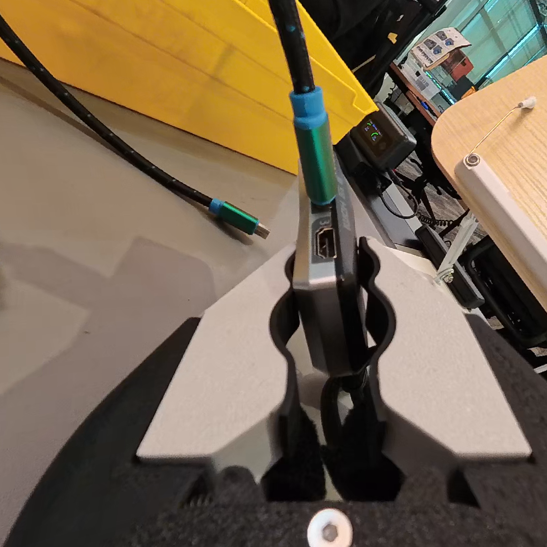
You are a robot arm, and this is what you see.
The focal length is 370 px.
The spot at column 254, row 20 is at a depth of 23.9 centimetres.
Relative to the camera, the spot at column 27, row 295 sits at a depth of 16.2 centimetres.
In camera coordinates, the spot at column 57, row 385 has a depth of 14.7 centimetres.
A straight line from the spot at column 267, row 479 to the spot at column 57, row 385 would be 9.1 centimetres long.
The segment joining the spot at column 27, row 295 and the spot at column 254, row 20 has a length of 20.2 centimetres.
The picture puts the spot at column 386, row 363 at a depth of 7.7 centimetres.
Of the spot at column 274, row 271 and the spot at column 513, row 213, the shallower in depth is the spot at column 274, row 271.
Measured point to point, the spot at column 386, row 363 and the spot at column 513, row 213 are 24.2 centimetres apart.
